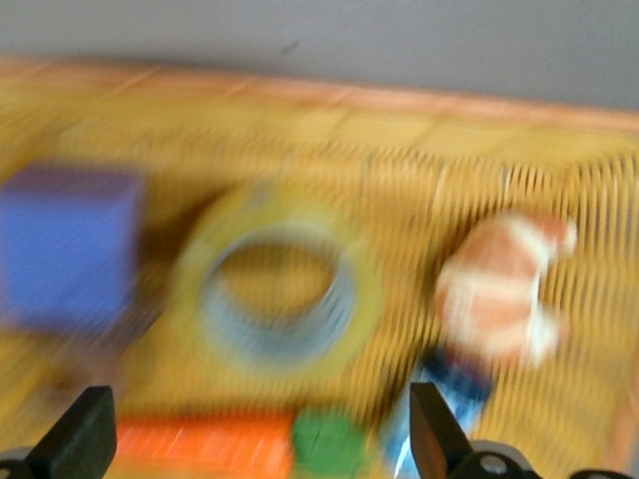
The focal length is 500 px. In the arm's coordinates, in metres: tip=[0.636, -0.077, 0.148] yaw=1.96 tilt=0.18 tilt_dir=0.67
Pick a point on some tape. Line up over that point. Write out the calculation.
Tape: at (278, 288)
Going straight down, the gripper lands at: (263, 241)
Error right in the picture ≈ 0.008 m
Error up in the picture ≈ -0.033 m
Picture right, in the arm's axes = (cos(yaw), sin(yaw)) = (cos(1.96), sin(1.96)) = (-0.379, 0.925)
Picture up, in the arm's axes = (-sin(yaw), cos(yaw)) = (-0.925, -0.379)
Move = error right × picture right + error up × picture up = 0.008 × (-0.379, 0.925) + (-0.033) × (-0.925, -0.379) = (0.027, 0.020) m
Target = tip + move = (0.636, -0.077) + (0.027, 0.020) = (0.663, -0.057) m
Distance to move = √(0.027² + 0.020²) = 0.034 m
Already lined up (within 0.02 m)? 0.034 ≥ 0.02, so no
